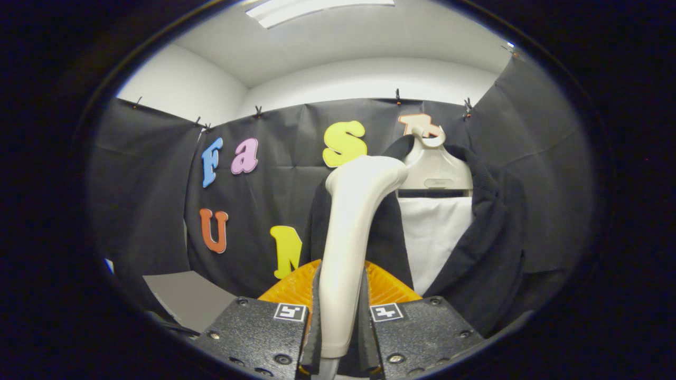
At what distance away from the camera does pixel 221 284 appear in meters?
0.773

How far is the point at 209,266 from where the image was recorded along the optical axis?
0.805m

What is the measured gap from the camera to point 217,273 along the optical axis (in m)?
0.790

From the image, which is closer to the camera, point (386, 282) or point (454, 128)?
point (386, 282)

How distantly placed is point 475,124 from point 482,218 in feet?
1.972

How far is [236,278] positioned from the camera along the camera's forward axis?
75.1 cm

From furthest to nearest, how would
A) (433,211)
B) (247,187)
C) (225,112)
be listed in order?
1. (225,112)
2. (247,187)
3. (433,211)

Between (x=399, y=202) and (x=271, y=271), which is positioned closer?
(x=399, y=202)

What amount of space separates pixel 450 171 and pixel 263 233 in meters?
0.779

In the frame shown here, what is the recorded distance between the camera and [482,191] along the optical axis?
0.627 ft

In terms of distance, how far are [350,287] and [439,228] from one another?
18.1 centimetres

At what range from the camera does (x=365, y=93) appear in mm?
841

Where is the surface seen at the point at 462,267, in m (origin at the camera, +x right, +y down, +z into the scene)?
(0.170, 0.122, 0.171)

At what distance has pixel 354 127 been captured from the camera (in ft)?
2.262

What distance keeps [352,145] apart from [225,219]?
0.829 meters

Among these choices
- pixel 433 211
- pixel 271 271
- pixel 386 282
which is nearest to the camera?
pixel 386 282

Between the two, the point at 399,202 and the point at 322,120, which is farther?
the point at 322,120

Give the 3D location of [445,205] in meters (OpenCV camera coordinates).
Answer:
(0.153, 0.022, 0.220)

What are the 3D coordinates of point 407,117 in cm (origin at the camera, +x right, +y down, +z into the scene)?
(28.4, -37.6, 63.3)

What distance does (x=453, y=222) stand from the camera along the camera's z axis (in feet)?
0.686

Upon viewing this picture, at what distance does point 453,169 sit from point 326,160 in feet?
1.747

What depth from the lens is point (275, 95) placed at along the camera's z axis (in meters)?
1.091

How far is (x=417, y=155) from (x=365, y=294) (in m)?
0.264
